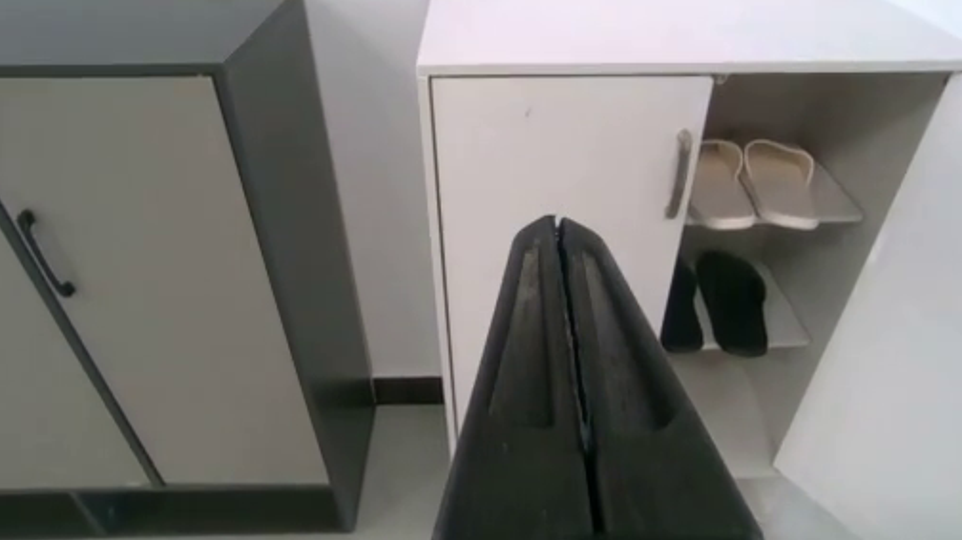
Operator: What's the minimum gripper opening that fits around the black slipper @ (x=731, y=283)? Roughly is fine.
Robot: Around 75 millimetres, I'd say.
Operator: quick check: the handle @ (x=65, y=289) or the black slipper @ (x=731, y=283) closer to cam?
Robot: That would be the handle.
